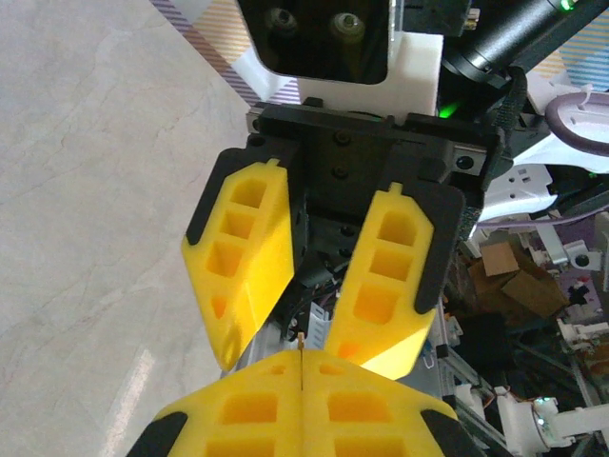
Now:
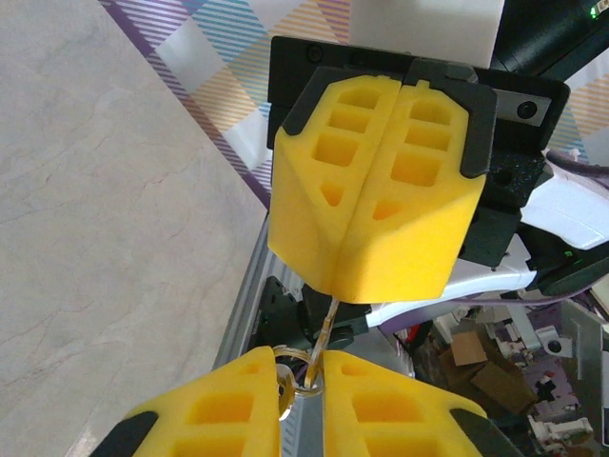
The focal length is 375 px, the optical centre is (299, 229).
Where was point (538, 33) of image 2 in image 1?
moved
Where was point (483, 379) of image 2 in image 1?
[514, 287]
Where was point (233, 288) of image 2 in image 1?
hidden
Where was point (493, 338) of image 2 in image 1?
[526, 247]
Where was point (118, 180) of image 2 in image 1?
[130, 132]
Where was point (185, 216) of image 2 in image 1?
[200, 160]
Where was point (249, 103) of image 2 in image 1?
hidden
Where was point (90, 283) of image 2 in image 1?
[119, 237]
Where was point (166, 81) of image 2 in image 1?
[166, 11]
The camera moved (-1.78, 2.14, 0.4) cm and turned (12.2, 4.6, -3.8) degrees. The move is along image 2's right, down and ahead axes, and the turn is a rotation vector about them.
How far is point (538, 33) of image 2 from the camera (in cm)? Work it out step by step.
Match in image 1: it moved, so can't triangulate
Depth by eye ≈ 16.4 cm
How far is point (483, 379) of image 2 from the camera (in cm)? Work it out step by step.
Match in image 1: (514, 287)
Lens distortion: small
Corrected for the turn = (514, 287) rotated by (-12.2, -4.6, 3.8) degrees = (480, 382)
Parallax in x = 480 - 483 = -3 px, too small to triangulate
Depth by eye ≈ 285.6 cm
